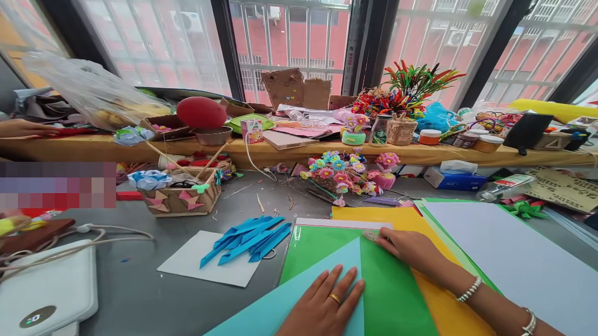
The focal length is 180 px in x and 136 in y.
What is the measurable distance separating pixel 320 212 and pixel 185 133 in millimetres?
536

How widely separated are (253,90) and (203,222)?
104.0cm

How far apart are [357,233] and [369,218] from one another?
56 millimetres

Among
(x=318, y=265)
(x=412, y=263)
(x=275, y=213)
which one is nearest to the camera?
(x=412, y=263)

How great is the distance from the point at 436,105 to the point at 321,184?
0.61 metres

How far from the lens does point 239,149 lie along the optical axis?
565mm

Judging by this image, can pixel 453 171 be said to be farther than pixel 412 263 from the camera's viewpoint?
Yes

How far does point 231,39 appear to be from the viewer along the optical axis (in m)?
0.87

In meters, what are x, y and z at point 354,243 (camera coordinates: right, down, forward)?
(0.107, 0.190, 0.340)

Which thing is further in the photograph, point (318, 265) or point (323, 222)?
point (323, 222)

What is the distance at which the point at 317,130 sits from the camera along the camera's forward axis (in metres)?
0.64

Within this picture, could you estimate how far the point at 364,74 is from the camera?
0.86m

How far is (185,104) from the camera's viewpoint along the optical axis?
0.49 m

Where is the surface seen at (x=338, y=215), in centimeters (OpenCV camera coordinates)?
(9.1, 14.4, 40.3)

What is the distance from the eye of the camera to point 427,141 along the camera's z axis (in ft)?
1.72

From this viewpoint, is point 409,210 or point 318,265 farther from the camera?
point 409,210

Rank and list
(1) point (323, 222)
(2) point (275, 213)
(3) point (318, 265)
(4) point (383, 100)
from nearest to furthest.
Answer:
(3) point (318, 265) → (1) point (323, 222) → (2) point (275, 213) → (4) point (383, 100)

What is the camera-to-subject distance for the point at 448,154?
18.70 inches

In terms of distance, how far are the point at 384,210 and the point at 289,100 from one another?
930mm

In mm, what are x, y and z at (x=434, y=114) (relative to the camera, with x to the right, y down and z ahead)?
(521, -276, 593)

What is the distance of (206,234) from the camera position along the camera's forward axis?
0.38m

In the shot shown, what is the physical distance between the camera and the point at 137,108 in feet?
2.04

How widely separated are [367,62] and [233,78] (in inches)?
28.56
